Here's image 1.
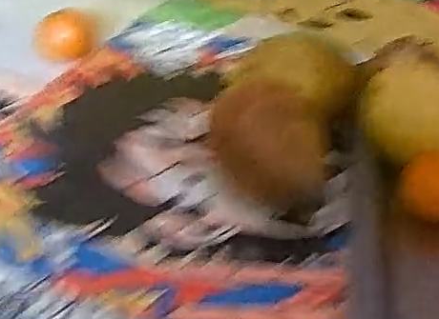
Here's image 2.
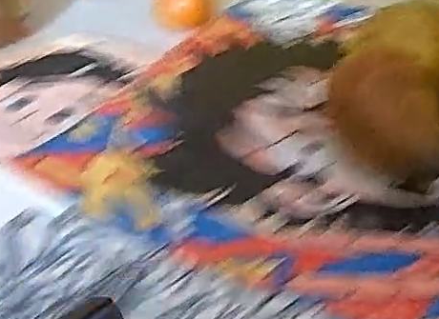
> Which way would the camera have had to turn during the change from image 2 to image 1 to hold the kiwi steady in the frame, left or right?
left
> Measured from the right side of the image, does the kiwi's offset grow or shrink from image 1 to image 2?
shrink
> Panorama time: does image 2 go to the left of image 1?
yes
